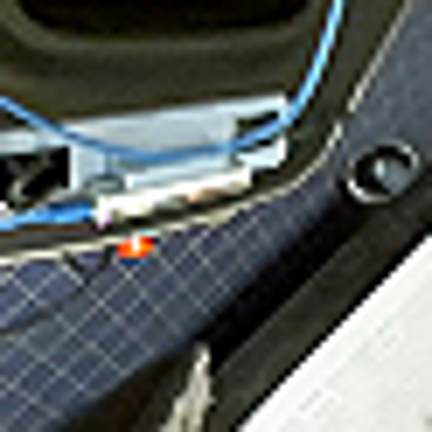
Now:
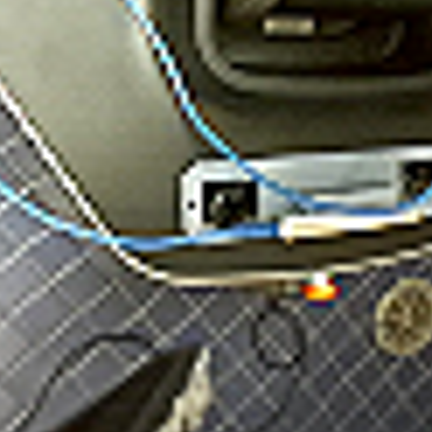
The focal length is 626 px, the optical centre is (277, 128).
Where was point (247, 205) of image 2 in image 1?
[57, 171]
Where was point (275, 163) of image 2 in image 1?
[90, 124]
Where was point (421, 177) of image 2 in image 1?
[253, 130]
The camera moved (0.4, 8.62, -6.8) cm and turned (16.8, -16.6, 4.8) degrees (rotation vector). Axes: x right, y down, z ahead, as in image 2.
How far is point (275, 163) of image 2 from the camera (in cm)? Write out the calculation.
Match in image 1: (90, 124)
Lens distortion: small
Without the rotation = (90, 124) rotated by (-16.8, 16.6, -4.8) degrees = (282, 318)
Shift in y = 318 - 163 = 155 px
Pixels from centre = 318 - 128 = 190 px
Depth = (focal length × move down - pixels from centre × move ahead) / shift = (626 × 8.62 - 190 × (-6.8)) / 155 = (5396.12 - (-1292)) / 155 = 6688.12 / 155 = 43.1 cm
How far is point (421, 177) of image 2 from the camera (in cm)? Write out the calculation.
Match in image 1: (253, 130)
Lens distortion: small
Without the rotation = (253, 130) rotated by (-16.8, 16.6, -4.8) degrees = (451, 318)
Shift in y = 318 - 177 = 141 px
Pixels from centre = 318 - 128 = 190 px
Depth = (focal length × move down - pixels from centre × move ahead) / shift = (626 × 8.62 - 190 × (-6.8)) / 141 = (5396.12 - (-1292)) / 141 = 6688.12 / 141 = 47.4 cm
